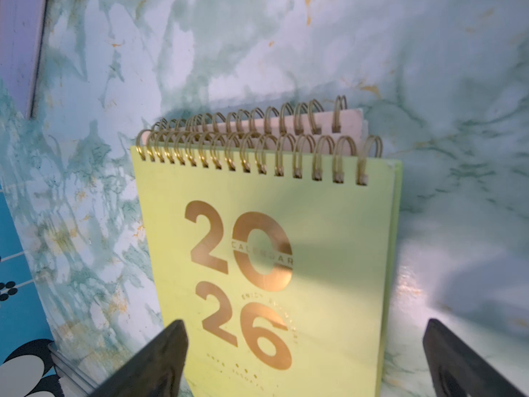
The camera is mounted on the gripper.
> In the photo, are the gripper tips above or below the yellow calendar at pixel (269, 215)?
In the photo, the gripper tips are below the yellow calendar at pixel (269, 215).
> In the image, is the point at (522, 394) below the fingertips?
Yes.
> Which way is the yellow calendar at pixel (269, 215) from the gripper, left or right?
Left!
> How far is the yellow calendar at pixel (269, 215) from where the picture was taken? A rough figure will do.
Maybe 4 inches.
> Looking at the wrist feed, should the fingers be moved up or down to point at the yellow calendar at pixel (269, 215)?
Needs to go up.
